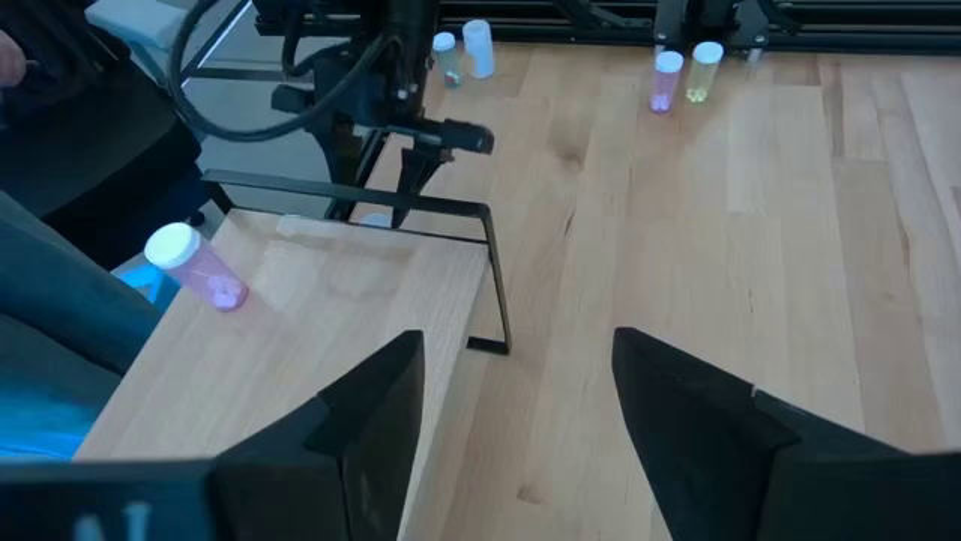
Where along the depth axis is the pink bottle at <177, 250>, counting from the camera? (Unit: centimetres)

I'd estimate 25.7 cm.

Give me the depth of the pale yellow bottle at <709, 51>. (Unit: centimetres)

Maybe 49.5 cm.

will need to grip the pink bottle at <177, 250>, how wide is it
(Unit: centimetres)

I'd put it at 2.8 cm.

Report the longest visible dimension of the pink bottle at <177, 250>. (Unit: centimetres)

It comes to about 6.5 cm.

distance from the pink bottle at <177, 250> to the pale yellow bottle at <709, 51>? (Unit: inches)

20.2 in or so.

